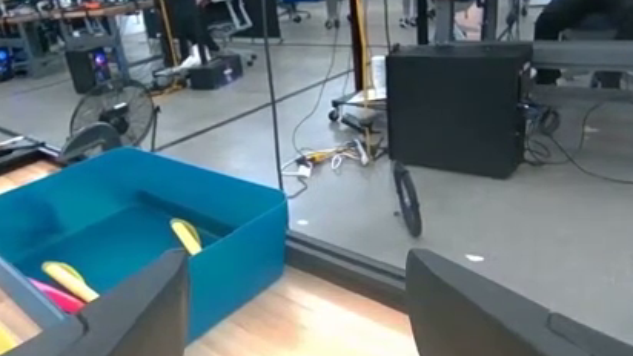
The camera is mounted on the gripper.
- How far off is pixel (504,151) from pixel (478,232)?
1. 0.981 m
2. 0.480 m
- 2.
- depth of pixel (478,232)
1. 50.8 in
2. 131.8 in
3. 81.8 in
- 3.
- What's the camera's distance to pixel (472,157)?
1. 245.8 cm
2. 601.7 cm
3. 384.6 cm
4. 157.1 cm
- 1.
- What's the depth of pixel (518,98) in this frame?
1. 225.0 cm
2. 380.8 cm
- 1.
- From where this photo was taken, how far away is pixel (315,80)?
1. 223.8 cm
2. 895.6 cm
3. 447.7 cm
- 3.
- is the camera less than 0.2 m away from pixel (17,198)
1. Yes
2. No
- 2.
